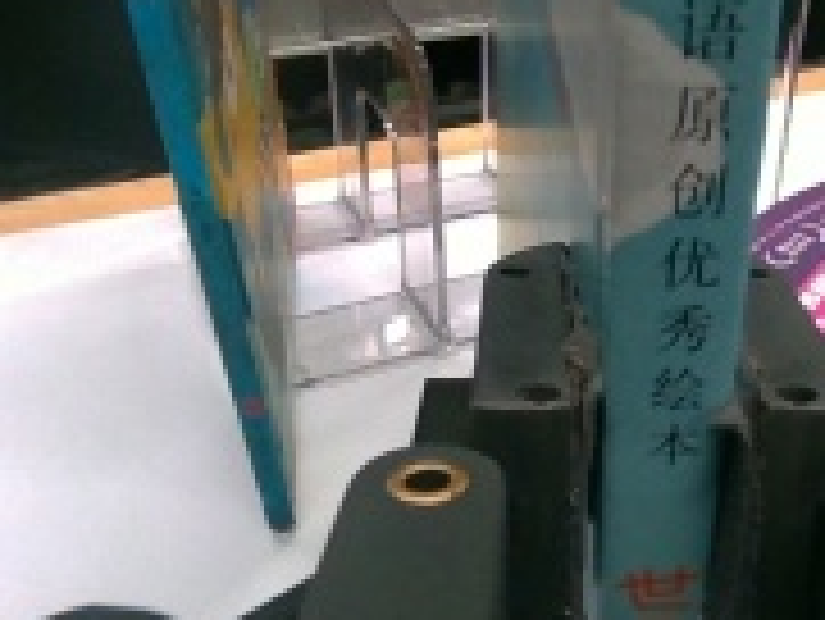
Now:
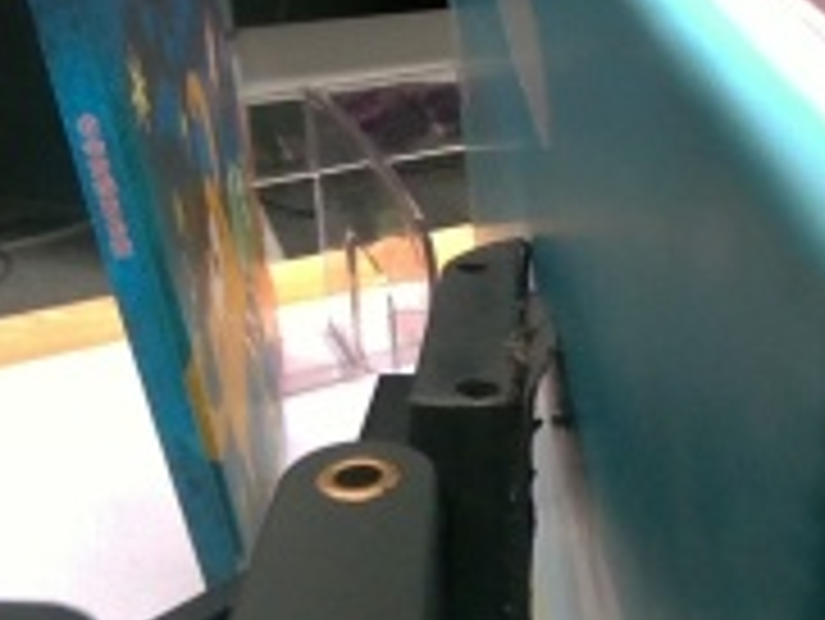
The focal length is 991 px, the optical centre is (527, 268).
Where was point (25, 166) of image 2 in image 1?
[57, 115]
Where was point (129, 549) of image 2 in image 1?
[153, 369]
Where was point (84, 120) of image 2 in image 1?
out of view
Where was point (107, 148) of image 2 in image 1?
out of view
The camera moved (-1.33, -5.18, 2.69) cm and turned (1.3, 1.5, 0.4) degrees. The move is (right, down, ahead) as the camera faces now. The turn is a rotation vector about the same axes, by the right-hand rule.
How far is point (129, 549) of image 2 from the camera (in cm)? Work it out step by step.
Match in image 1: (153, 369)
Lens distortion: small
Corrected for the turn = (153, 369) rotated by (-1.3, -1.5, -0.4) degrees = (123, 396)
Shift in y = 396 - 549 = -153 px
Pixels from centre = 396 - 268 = 128 px
Depth = (focal length * move down - pixels from centre * move ahead) / shift = (991 * (-5.18) - 128 * 2.69) / (-153) = (-5133.38 - 344.32) / (-153) = -5477.7 / (-153) = 35.8 cm
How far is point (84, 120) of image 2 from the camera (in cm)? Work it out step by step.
Match in image 1: out of view, so can't triangulate
Depth by eye ~ 17.6 cm
